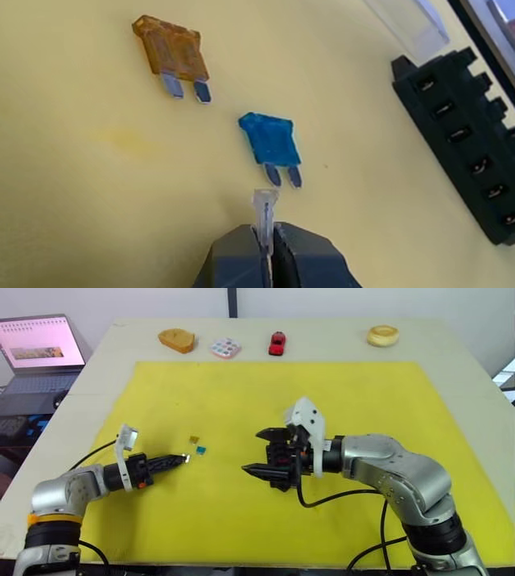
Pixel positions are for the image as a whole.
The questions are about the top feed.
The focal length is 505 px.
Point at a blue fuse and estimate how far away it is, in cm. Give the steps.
Position in the image: (270, 136)
Opposite edges: (260, 113), (296, 187)
Size in the image = √((296 - 260)² + (187 - 113)²) = 82 px
Physical size ≈ 2.4 cm
Depth = focal length · physical size / size in the image = 505 · 2.4 / 82 = 14.8 cm
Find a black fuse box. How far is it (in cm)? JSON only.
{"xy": [469, 144], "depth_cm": 27.2}
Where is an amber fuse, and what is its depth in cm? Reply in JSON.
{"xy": [173, 47], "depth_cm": 13.0}
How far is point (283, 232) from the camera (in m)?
0.09
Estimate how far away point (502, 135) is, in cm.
26.7
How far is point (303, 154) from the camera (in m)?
0.16
